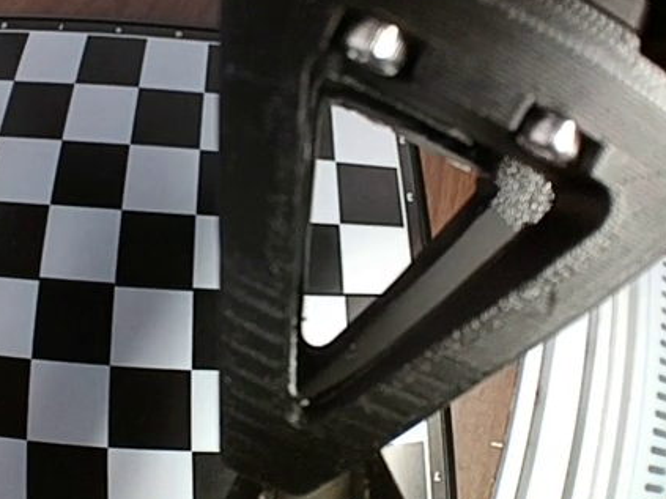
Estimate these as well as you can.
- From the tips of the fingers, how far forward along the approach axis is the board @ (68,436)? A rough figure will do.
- ~0.05 m.
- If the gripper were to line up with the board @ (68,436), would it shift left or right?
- Left.
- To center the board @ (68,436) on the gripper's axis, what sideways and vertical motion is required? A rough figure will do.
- Left by 0.09 m; down by 0.06 m.
